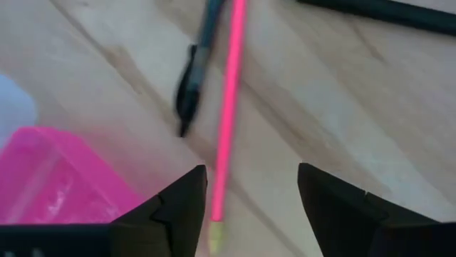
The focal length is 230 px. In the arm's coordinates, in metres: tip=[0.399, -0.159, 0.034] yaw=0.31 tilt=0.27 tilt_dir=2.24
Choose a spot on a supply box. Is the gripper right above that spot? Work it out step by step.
Supply box: pixel (49, 178)
Where the gripper would land: (251, 156)
Error right in the image ≈ -0.137 m
Error up in the image ≈ -0.016 m
Image right, in the arm's axes = (cos(yaw), sin(yaw)) = (cos(0.31), sin(0.31)) = (0.952, 0.305)
Image up, in the arm's axes = (-sin(yaw), cos(yaw)) = (-0.305, 0.952)
Move = error right * image right + error up * image up = -0.137 * (0.952, 0.305) + (-0.016) * (-0.305, 0.952) = (-0.126, -0.057) m
Goal = tip + move = (0.399, -0.159) + (-0.126, -0.057) = (0.273, -0.216) m
Distance to move = sqrt((-0.126)^2 + (-0.057)^2) = 0.138 m
Lined up (within 0.02 m)? 0.138 >= 0.02, so no
